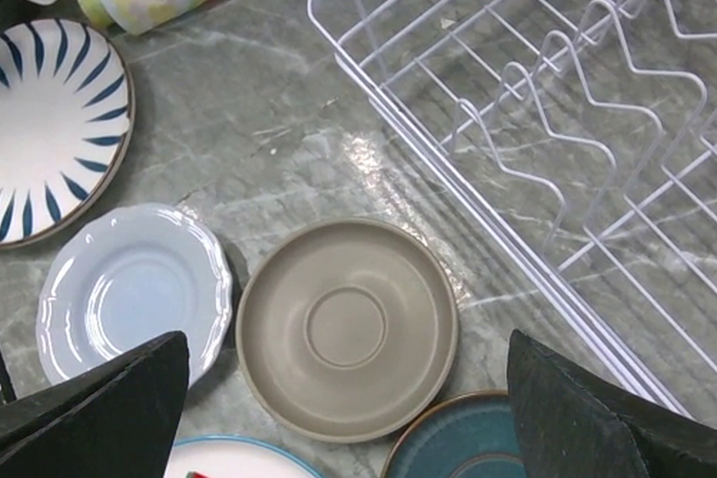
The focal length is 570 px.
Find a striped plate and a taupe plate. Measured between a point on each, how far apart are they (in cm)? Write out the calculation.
Striped plate: at (25, 133), depth ≈ 45.9 cm
Taupe plate: at (348, 319), depth ≈ 36.8 cm
Gap across the image ≈ 30.6 cm
Depth gap = 45.9 - 36.8 = 9.1 cm
Distance = sqrt(gap across the image^2 + depth gap^2) = sqrt(30.6^2 + 9.1^2) = 31.9 cm
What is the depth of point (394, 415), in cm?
34.1
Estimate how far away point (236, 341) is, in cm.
36.6
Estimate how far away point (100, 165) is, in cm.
43.2
